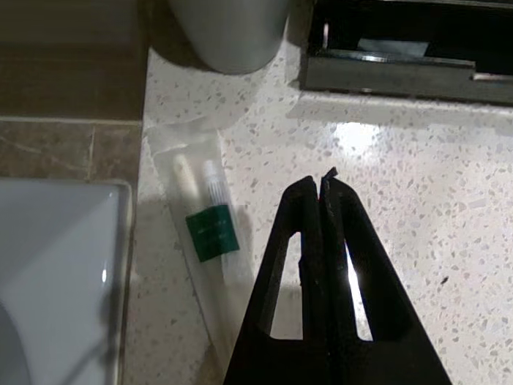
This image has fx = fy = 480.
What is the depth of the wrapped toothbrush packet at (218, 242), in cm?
28.8
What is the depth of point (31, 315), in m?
0.501
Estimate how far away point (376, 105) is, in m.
0.299
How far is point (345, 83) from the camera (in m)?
0.277
